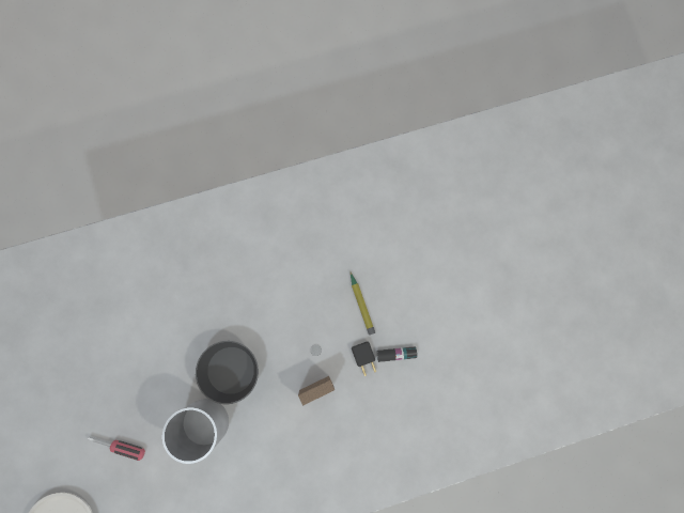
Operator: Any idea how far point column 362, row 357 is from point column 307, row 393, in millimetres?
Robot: 130mm.
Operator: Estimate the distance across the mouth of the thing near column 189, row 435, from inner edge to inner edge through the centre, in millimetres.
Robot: 76mm.
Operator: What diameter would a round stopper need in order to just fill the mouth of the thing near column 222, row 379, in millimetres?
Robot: 102mm.
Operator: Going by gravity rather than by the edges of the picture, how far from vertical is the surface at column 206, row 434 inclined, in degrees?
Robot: 90°.
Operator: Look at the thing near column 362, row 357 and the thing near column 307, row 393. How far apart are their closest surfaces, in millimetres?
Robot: 53mm.
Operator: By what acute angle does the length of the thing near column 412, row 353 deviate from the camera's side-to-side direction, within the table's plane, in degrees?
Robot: 6°.
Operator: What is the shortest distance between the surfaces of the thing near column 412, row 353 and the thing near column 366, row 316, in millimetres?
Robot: 30mm.
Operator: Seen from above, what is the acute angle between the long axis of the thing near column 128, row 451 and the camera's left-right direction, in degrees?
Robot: 17°.
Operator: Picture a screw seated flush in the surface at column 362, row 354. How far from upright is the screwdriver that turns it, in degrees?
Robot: 0°.
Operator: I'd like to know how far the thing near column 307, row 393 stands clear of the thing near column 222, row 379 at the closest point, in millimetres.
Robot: 73mm.
